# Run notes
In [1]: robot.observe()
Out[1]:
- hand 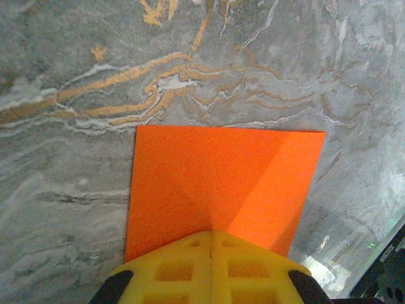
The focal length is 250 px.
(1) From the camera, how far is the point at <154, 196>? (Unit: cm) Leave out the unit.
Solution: 7.1
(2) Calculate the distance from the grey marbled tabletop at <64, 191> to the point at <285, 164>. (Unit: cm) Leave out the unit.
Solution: 8.4
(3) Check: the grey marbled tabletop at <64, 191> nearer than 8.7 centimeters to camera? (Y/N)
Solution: Y
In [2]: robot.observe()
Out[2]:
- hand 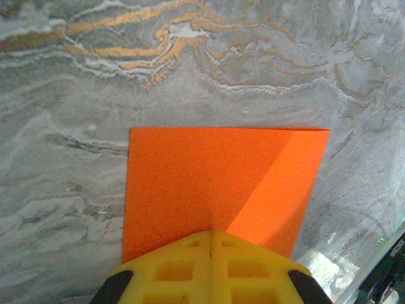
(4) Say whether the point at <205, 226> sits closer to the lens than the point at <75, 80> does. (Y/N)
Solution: N
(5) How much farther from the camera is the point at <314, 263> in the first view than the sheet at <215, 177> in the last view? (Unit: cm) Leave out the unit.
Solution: 10.2
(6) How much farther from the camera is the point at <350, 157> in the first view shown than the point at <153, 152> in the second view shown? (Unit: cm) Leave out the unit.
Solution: 9.2
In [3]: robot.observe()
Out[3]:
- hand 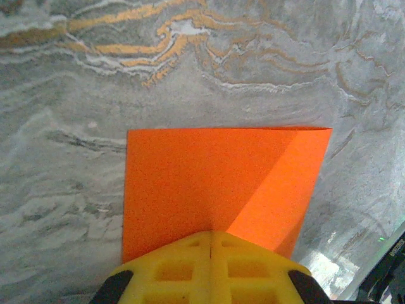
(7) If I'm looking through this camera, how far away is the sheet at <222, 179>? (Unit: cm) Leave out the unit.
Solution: 8.5
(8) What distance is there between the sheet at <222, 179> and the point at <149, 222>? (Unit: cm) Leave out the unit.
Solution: 2.8
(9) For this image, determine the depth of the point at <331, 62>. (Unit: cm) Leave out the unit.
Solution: 10.4
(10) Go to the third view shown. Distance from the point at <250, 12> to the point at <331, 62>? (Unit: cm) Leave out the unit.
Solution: 5.3
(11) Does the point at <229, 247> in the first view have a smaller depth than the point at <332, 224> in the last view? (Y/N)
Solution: Y
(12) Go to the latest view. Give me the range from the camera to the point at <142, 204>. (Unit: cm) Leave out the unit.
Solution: 7.0
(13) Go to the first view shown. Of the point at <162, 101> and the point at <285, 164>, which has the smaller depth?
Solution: point at <162, 101>
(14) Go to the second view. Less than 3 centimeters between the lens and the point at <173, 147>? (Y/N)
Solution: N
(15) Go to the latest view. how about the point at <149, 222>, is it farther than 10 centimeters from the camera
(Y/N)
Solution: N
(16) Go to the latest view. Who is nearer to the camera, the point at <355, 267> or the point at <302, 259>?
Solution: point at <302, 259>
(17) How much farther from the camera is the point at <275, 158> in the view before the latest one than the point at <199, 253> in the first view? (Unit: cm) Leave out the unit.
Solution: 2.7
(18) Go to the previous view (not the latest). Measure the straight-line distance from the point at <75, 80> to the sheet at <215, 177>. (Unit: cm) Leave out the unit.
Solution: 5.0
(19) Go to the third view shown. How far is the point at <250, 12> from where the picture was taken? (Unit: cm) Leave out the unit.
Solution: 7.1
